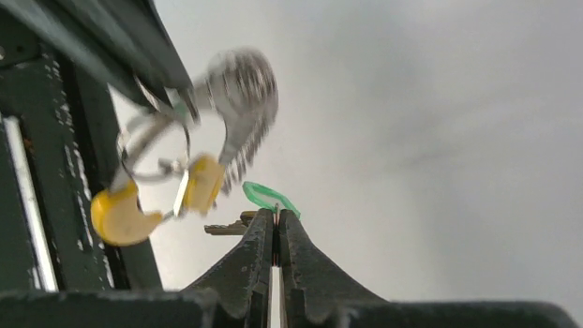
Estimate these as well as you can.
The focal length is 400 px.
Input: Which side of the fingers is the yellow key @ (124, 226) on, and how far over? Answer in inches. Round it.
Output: left 2 in
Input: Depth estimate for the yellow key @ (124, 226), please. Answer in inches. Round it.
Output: about 6 in
